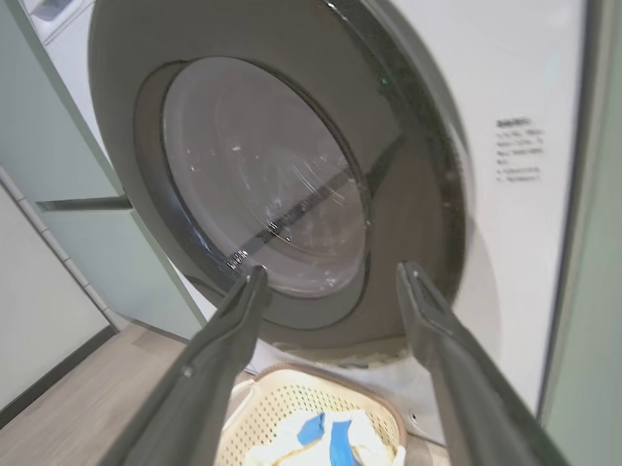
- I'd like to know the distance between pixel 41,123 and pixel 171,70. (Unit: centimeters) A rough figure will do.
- Around 42 centimetres.
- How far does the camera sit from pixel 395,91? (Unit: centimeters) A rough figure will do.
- Around 20 centimetres.
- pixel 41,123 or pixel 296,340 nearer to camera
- Pixel 296,340.
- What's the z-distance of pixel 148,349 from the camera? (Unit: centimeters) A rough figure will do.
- Around 101 centimetres.
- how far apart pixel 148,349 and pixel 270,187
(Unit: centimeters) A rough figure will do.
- Around 87 centimetres.
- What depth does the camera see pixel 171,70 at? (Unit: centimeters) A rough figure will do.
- Around 33 centimetres.
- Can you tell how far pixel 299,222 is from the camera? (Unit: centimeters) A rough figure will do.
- Around 39 centimetres.
